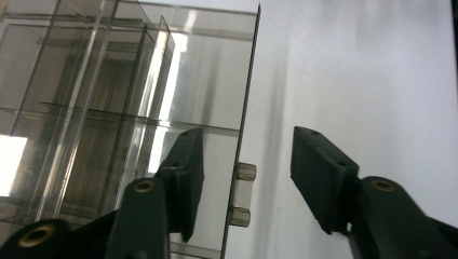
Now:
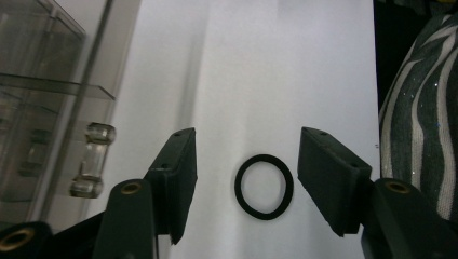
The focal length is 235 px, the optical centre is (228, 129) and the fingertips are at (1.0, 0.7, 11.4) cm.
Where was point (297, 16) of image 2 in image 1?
[376, 44]
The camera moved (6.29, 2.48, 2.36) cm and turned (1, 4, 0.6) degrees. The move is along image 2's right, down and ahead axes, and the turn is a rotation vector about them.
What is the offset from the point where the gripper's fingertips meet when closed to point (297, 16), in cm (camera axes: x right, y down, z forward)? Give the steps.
Match in image 1: (376, 44)
Lens distortion: small
Without the rotation = (376, 44) rotated by (-1, -4, -0.6) degrees = (352, 50)
Parallax in x = 352 - 297 = 55 px
Pixels from centre = 352 - 228 = 124 px
Depth = (focal length · move right - pixels from centre · move ahead) / parallax = (235 · 6.29 - 124 · 2.36) / 55 = (1478.15 - 292.64) / 55 = 1185.51 / 55 = 21.6 cm
Right of the camera = (x - centre x) · depth / focal length = (297 - 228) · 21.6 / 235 = 6.3 cm
Down from the camera = (y - centre y) · depth / focal length = (16 - 129) · 21.6 / 235 = -10.4 cm
From the fingertips = (right, down, depth) - fingertips = (6.3, -10.4, 21.6) - (1.0, 0.7, 11.4) = (5.3, -11.1, 10.2) cm
Between the fingers? no
